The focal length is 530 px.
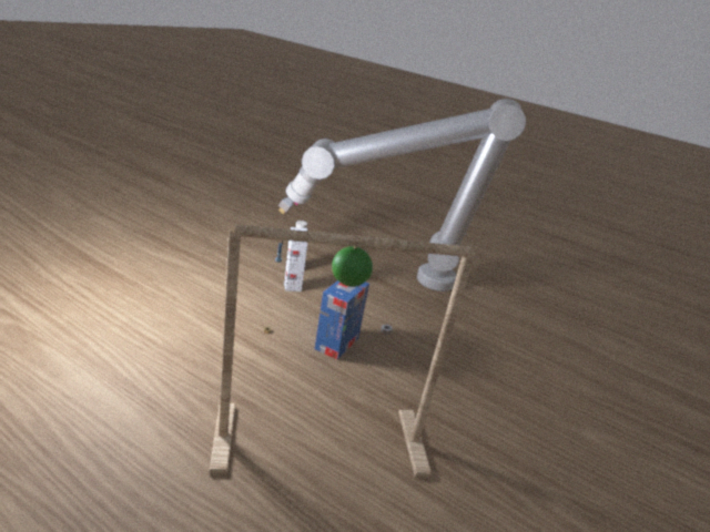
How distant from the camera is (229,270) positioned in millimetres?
796

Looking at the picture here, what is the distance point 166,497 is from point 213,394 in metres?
0.244

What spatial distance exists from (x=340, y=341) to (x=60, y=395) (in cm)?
56.1

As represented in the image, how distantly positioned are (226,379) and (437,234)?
884 millimetres

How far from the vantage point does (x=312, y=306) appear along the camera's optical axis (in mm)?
1401

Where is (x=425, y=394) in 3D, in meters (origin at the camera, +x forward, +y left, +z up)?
(0.966, -0.128, -0.233)

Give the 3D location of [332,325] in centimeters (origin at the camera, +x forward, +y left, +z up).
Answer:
(118.9, 5.1, -13.3)

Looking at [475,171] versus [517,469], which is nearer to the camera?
[517,469]

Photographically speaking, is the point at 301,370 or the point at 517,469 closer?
the point at 517,469

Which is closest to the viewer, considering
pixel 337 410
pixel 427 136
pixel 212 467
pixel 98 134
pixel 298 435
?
pixel 212 467

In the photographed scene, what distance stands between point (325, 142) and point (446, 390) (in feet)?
2.455

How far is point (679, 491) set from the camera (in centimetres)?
103.3

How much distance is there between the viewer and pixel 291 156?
2485 millimetres

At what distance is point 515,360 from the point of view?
1.330 metres

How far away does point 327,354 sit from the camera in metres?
1.227

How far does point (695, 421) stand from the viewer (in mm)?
1230

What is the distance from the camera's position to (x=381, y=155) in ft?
4.731

